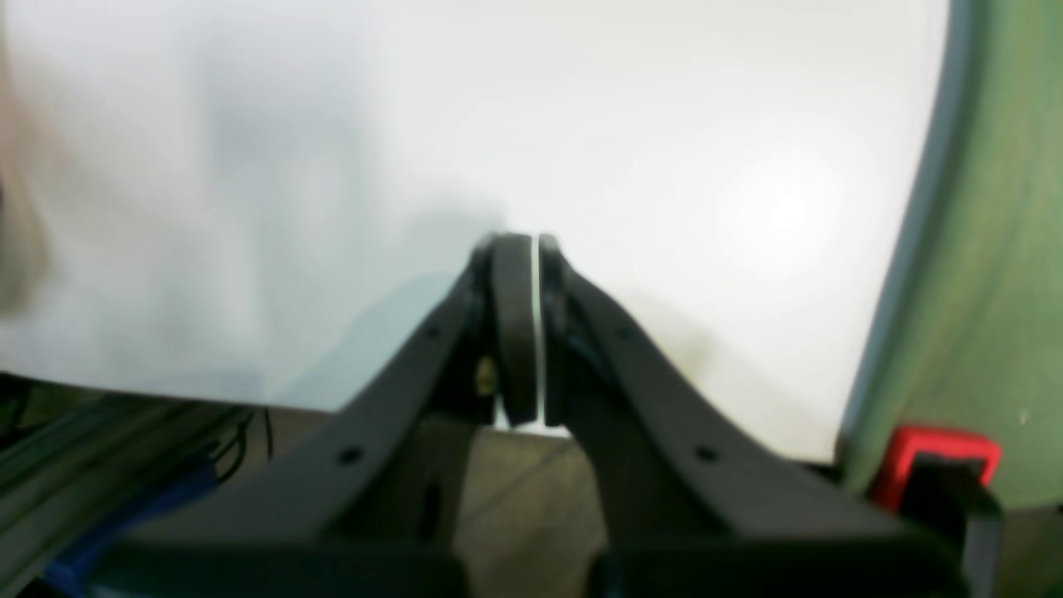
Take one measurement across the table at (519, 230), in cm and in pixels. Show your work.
Physical size: about 26.9 cm
Endpoints: (47, 230), (898, 230)
Size in pixels = 898 - 47 = 851 px
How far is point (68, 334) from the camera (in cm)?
16.6
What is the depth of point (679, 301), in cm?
13.7
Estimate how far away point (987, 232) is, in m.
0.120
